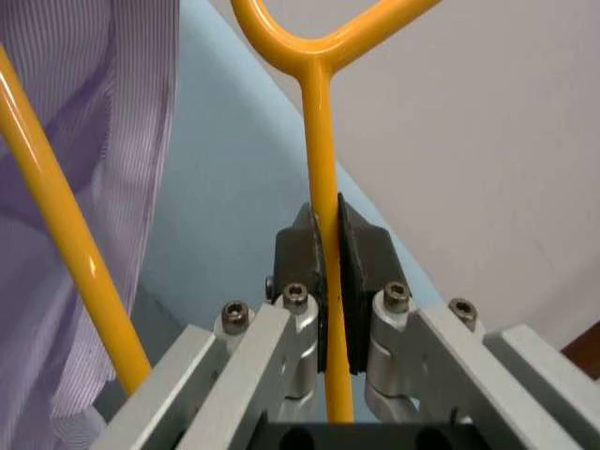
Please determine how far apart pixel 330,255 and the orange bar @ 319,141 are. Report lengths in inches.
1.4 inches
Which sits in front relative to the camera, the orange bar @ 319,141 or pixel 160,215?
The orange bar @ 319,141
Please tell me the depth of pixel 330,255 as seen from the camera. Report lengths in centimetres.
12.3 centimetres
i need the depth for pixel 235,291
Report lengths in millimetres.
599 millimetres
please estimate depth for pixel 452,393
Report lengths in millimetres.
64 millimetres
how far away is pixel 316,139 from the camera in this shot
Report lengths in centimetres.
12.1 centimetres
